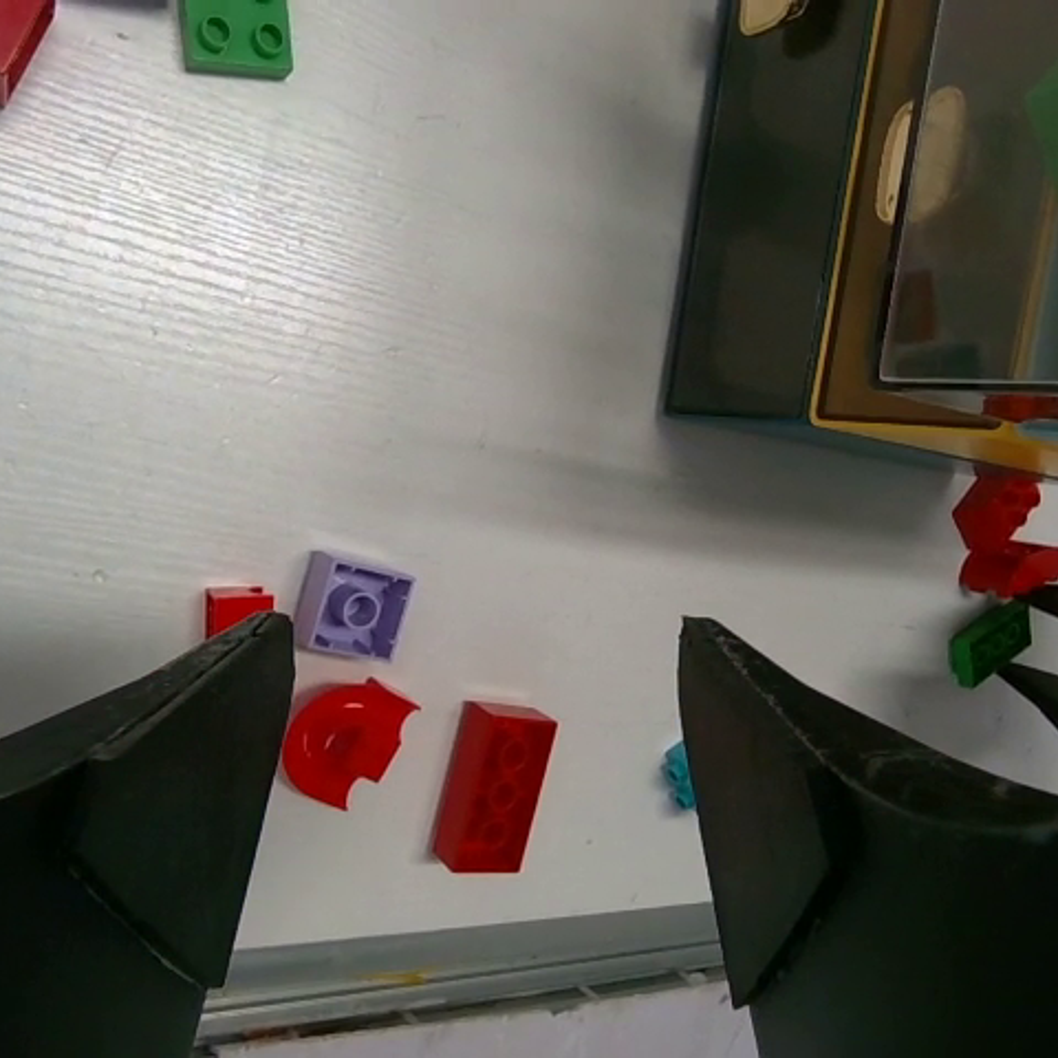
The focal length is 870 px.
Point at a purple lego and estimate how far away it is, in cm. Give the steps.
Location: (349, 611)
Edges: (300, 596), (400, 622)
Size in the image = √((400 − 300)² + (622 − 596)²) = 103 px
Real size ≈ 3.6 cm
Depth = focal length × real size ÷ size in the image = 870 × 3.6 ÷ 103 = 30.4 cm
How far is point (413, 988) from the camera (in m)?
0.366
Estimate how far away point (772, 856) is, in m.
0.094
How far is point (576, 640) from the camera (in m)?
0.375
